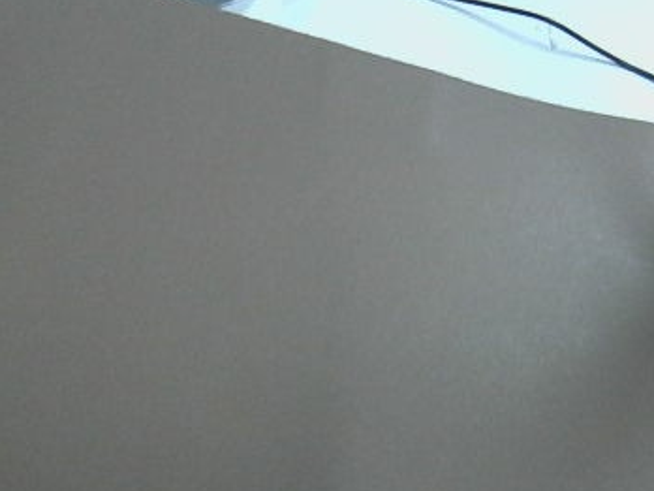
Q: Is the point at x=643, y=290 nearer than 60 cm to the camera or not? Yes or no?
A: yes
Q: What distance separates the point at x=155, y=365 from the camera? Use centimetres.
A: 24.1 cm
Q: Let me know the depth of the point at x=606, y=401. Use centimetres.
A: 26.1 cm
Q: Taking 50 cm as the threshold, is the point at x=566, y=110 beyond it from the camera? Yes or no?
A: no
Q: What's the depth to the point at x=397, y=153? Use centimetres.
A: 30.0 cm
